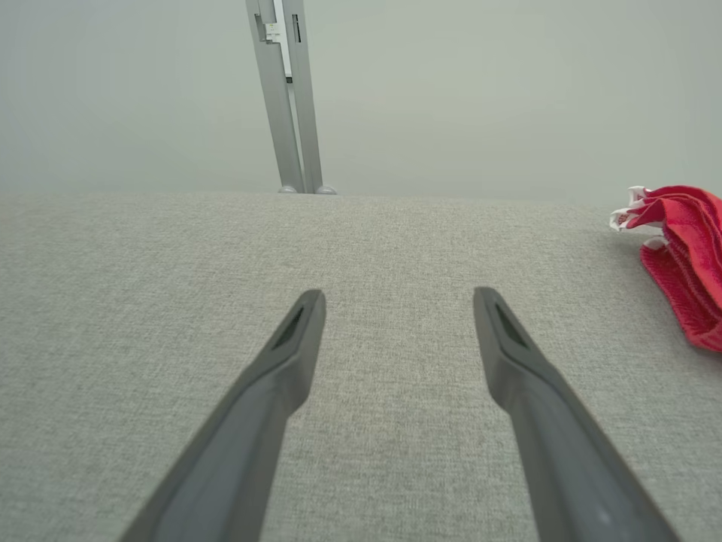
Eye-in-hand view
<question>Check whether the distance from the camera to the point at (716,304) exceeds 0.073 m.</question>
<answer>yes</answer>
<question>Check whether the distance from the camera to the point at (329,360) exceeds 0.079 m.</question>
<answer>yes</answer>
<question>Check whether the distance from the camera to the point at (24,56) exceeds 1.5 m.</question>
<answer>no</answer>
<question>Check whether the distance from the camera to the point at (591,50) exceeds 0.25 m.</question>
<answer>yes</answer>
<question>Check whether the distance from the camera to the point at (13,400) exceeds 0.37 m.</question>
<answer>no</answer>
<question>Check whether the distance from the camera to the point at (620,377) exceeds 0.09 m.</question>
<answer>yes</answer>
